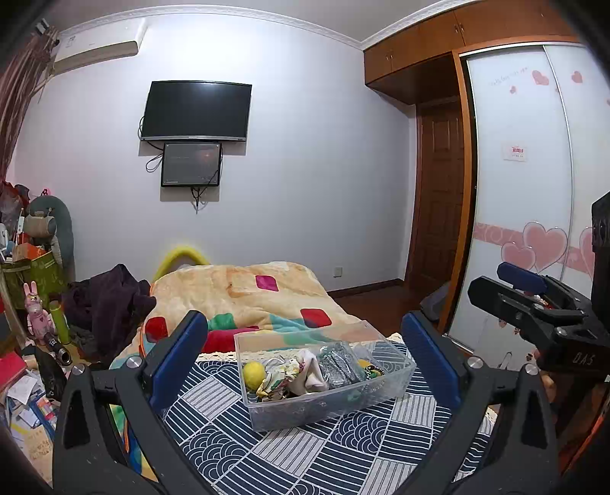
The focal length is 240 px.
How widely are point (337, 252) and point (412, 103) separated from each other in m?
1.822

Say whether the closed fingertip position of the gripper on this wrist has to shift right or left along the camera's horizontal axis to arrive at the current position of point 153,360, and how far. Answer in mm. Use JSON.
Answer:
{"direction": "left", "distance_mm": 56}

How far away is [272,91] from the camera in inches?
57.76

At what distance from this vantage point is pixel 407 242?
7.729 feet

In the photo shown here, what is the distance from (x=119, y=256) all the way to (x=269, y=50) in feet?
6.256

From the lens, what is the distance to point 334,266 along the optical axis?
2.068 m

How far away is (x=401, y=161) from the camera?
216.1 centimetres

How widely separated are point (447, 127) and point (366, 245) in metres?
1.433

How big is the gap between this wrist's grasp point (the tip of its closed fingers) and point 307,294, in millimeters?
808

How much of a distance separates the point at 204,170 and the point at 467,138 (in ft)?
5.408

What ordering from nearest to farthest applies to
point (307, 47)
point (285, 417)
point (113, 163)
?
point (285, 417) → point (113, 163) → point (307, 47)

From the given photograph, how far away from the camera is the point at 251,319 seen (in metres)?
0.671

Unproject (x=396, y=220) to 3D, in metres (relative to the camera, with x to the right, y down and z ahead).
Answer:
(0.943, -0.271, 2.293)

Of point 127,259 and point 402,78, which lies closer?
point 127,259

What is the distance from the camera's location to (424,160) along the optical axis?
6.690ft

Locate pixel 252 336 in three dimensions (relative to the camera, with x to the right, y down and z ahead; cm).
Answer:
(-9.2, 15.4, 37.6)

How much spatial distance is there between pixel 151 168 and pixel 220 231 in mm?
672

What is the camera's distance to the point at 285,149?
1628mm

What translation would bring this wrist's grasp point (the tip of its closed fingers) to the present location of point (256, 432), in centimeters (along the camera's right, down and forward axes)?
(-6.7, 22.1, 11.2)

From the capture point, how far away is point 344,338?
453 millimetres

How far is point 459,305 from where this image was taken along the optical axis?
1.230 meters

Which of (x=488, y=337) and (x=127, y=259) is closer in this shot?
(x=488, y=337)

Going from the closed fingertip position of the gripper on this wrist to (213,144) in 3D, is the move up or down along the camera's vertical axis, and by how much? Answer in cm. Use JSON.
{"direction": "up", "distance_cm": 69.2}

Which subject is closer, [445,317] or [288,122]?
[445,317]

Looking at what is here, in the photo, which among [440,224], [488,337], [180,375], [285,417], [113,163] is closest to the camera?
[180,375]

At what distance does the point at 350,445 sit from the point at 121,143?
182.2 cm

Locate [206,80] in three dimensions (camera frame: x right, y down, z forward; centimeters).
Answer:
(-67.3, -112.4, 118.8)
